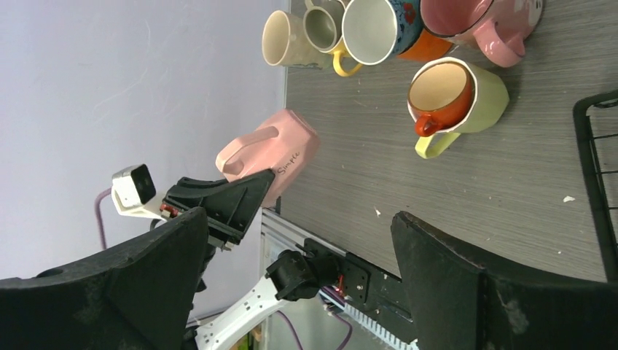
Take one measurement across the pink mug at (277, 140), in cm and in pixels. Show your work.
True size: about 9.0 cm
Edge pixels: (250, 174), (299, 115)
Size in the image = sqrt((299 - 250)^2 + (174 - 115)^2) = 77 px
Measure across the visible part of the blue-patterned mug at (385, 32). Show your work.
True size: about 9.6 cm
Edge pixels: (342, 32), (420, 32)
Size in the image = 420 - 342 = 78 px
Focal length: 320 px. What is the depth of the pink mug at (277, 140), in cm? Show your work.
Depth = focal length * true size / size in the image = 320 * 9.0 / 77 = 37.4 cm
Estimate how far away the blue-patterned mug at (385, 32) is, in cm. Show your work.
Depth = focal length * true size / size in the image = 320 * 9.6 / 78 = 39.4 cm
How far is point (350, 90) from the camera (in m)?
0.61
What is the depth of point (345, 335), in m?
0.66
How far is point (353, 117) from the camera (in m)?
0.60
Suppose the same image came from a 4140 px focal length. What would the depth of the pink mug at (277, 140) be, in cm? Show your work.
Depth = focal length * true size / size in the image = 4140 * 9.0 / 77 = 483.9 cm
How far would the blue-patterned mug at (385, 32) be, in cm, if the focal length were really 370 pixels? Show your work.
Depth = focal length * true size / size in the image = 370 * 9.6 / 78 = 45.5 cm
